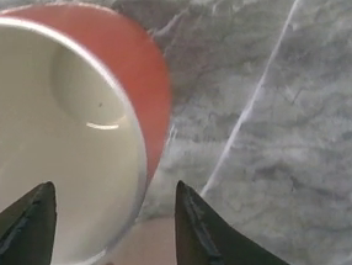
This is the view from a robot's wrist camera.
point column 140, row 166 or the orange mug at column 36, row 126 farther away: The orange mug at column 36, row 126
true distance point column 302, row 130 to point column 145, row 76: 9.5 cm
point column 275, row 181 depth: 24.2 cm
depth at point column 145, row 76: 16.9 cm
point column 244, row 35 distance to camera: 22.0 cm
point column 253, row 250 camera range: 9.5 cm
